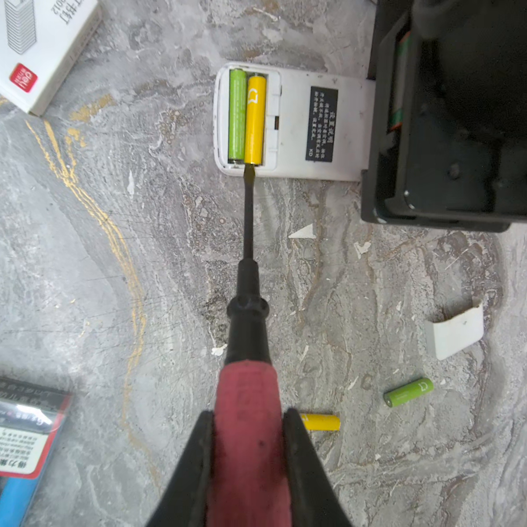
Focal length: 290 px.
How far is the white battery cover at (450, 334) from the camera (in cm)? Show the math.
Real size ~ 5.5 cm
Edges: (426, 343), (484, 323)
Apparent size = sqrt((484 - 426)**2 + (343 - 323)**2) = 61 px
Depth = focal length * real size / apparent size = 290 * 5.5 / 61 = 26.1 cm
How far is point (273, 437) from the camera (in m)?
0.078
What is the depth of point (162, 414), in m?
0.194
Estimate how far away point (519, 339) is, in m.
0.288
